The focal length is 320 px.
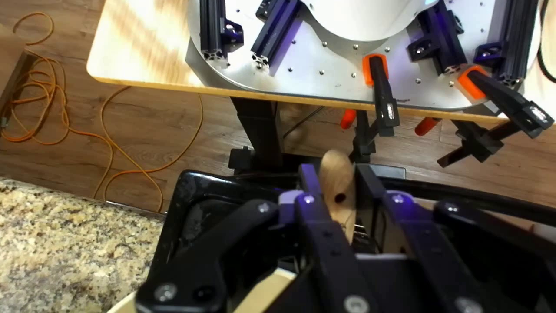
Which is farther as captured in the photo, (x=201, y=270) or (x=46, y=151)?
(x=46, y=151)

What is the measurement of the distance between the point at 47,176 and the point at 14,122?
1.007 feet

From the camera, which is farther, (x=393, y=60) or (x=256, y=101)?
(x=256, y=101)

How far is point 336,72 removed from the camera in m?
0.404

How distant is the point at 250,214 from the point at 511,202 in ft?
1.407

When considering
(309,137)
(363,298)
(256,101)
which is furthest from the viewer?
(309,137)

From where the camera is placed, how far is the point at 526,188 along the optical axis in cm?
124.9

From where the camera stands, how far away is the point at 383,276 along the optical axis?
89mm

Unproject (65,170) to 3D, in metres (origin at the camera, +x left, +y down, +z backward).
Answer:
(0.898, 0.055, -1.336)

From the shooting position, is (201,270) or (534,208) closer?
(201,270)

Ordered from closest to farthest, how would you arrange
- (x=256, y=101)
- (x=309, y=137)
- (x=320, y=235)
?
(x=320, y=235)
(x=256, y=101)
(x=309, y=137)

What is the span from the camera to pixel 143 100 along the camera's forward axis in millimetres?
1396

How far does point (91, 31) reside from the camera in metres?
1.496

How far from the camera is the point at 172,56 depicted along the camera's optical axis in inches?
16.83

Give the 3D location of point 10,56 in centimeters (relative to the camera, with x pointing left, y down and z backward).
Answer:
(115.1, -42.8, -136.1)

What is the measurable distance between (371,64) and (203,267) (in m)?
0.360

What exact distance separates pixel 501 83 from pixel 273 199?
307 mm

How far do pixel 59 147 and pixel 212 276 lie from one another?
157.3cm

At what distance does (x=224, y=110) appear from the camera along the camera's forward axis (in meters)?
1.369

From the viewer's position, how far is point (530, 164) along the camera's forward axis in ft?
4.160

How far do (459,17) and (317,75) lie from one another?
202 mm

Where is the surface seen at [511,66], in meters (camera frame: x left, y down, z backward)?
(-0.269, -0.105, -0.372)

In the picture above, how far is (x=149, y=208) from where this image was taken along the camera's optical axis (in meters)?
1.289
